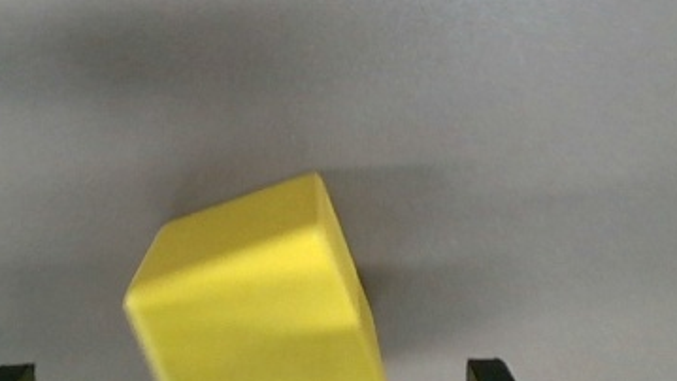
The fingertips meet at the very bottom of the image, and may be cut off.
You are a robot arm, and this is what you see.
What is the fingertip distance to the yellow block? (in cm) 1.5
